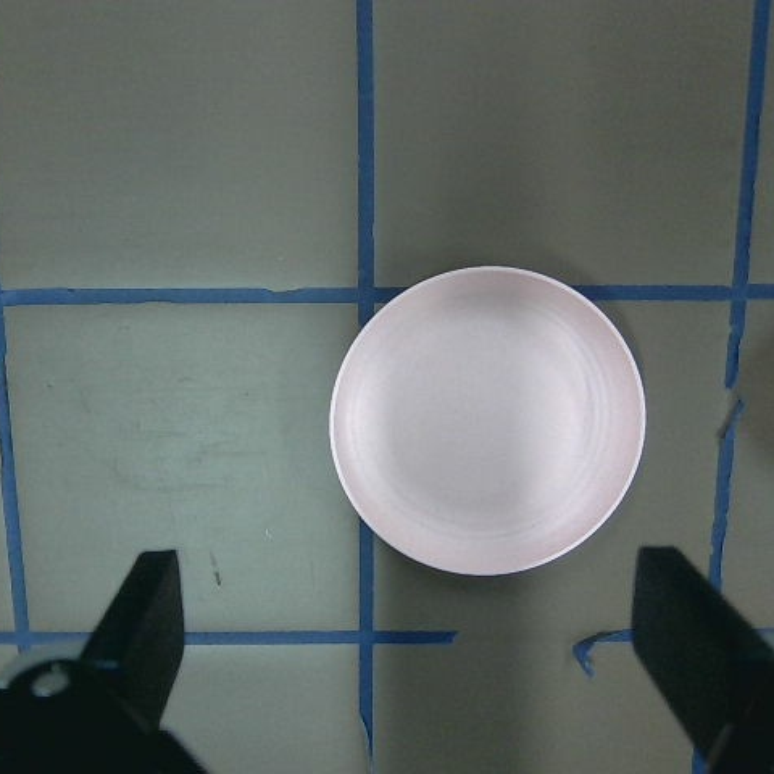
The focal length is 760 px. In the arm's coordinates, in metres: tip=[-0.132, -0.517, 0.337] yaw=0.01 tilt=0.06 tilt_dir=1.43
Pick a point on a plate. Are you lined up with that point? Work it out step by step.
Plate: at (487, 426)
Spot straight below the gripper: (376, 372)
Offset right in the image ≈ 0.073 m
Offset up in the image ≈ -0.038 m
Image right, in the arm's axes = (cos(yaw), sin(yaw)) = (cos(0.01), sin(0.01)) = (1.000, 0.010)
Image up, in the arm's axes = (-sin(yaw), cos(yaw)) = (-0.010, 1.000)
Move = offset right × image right + offset up × image up = 0.073 × (1.000, 0.010) + (-0.038) × (-0.010, 1.000) = (0.073, -0.037) m
Goal = tip + move = (-0.132, -0.517) + (0.073, -0.037) = (-0.059, -0.554) m
Distance to move = √(0.073² + (-0.037)²) = 0.082 m
Lined up (within 0.02 m)? 0.082 ≥ 0.02, so no
